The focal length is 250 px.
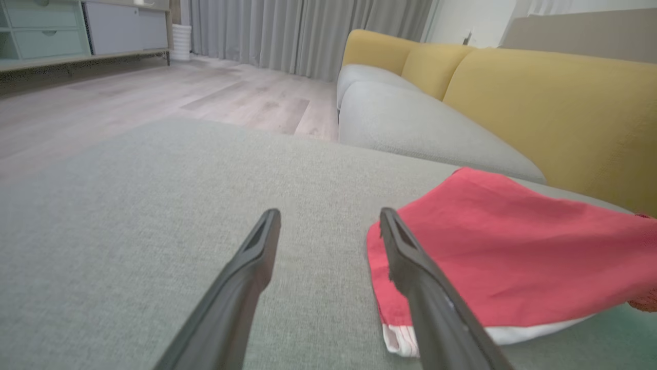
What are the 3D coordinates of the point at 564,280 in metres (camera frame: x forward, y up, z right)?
(0.195, -0.068, 0.191)

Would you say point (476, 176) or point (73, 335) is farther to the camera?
point (476, 176)

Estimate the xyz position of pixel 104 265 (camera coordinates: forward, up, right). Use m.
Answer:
(0.180, -0.052, -0.167)

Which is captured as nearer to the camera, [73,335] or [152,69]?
[73,335]

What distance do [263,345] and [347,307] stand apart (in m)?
0.064

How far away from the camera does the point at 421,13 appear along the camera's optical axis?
10.219 ft

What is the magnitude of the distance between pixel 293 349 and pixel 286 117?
174.7cm

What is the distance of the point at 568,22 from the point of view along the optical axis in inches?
41.18

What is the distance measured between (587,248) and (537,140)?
2.669 ft

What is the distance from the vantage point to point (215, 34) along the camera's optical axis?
330.3 cm

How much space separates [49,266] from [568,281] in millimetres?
399

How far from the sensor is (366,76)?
69.10 inches

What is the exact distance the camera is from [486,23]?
182.4 centimetres

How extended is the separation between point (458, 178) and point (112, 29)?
2.550m

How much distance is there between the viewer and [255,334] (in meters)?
0.163

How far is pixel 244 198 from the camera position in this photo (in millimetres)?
265

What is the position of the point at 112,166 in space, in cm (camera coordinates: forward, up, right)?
(28.4, 3.5, -25.2)

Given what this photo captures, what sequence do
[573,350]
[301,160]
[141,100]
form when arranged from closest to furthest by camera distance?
[573,350], [301,160], [141,100]

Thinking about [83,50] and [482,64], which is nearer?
[482,64]

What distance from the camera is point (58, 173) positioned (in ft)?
0.859

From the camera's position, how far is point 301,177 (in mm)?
318

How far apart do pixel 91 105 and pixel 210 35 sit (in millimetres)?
2602

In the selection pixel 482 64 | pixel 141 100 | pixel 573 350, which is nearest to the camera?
pixel 573 350
